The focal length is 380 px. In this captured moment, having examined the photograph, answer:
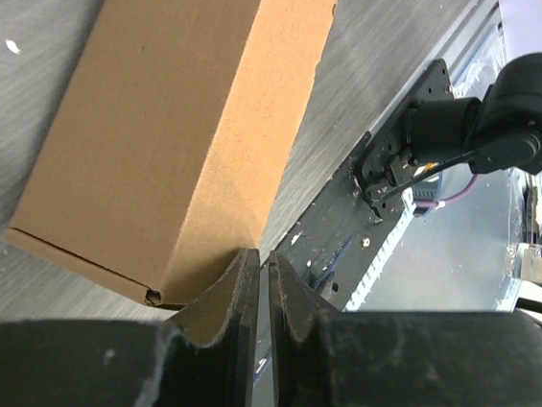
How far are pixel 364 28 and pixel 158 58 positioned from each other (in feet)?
0.815

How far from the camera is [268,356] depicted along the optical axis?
0.289 meters

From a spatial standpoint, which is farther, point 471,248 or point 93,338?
point 471,248

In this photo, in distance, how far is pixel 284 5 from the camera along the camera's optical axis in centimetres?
15.1

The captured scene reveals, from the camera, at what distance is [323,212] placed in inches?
12.67

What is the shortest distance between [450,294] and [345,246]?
0.270 m

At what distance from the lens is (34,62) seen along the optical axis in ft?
0.563

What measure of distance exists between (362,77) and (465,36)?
0.242 meters

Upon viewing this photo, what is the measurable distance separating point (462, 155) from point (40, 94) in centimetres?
32.0

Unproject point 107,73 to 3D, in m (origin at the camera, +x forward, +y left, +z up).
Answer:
(0.158, 0.069, 0.055)

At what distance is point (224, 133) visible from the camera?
0.134 m

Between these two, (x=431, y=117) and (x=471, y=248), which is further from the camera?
(x=471, y=248)

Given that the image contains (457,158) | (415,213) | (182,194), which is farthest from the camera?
(415,213)

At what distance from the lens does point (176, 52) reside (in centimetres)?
14.7

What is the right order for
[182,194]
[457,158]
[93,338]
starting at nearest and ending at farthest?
[93,338]
[182,194]
[457,158]

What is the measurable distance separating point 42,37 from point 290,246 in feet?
0.673

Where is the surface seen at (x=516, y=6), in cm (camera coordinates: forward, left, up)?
(53.7, -34.8, 28.0)

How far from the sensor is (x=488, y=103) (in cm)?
31.2

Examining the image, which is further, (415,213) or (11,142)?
(415,213)

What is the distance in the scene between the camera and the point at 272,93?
15.3cm

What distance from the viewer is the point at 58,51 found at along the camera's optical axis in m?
0.178

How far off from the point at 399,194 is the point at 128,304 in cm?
28.7

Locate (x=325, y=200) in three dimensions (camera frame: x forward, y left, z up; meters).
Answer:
(0.322, -0.047, 0.003)
